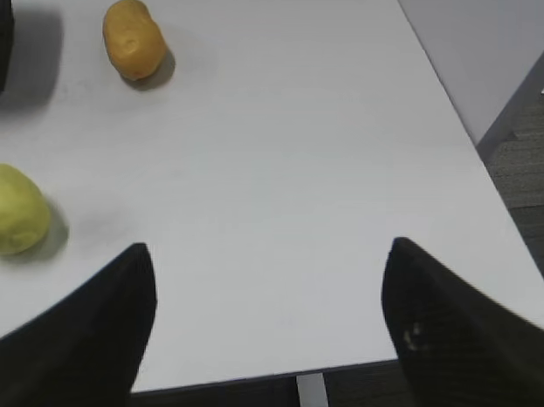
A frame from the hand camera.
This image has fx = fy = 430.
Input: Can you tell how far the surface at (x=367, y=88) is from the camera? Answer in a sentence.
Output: That's 0.478 meters.
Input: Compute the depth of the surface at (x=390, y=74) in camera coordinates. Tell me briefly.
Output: Estimated at 0.492 meters.
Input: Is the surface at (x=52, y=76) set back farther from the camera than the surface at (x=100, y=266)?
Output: yep
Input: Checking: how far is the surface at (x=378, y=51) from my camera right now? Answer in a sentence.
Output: It's about 0.512 meters away.
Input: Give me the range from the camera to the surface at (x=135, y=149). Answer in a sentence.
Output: Its depth is about 0.419 meters.
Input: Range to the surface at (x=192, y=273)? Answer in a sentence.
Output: The camera is 0.355 meters from the surface at (x=192, y=273).
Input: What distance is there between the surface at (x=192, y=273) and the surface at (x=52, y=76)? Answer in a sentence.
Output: That's roughly 0.284 meters.
